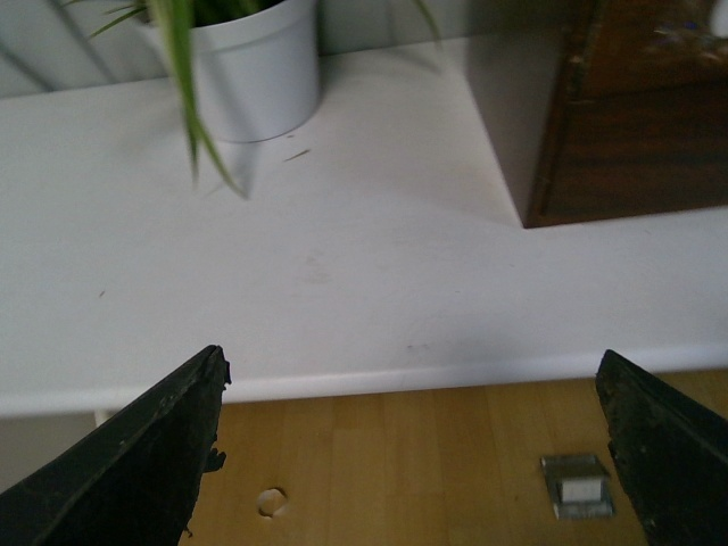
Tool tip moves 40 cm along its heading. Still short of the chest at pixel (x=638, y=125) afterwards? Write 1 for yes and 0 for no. 0
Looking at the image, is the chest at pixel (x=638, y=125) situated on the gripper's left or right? Right
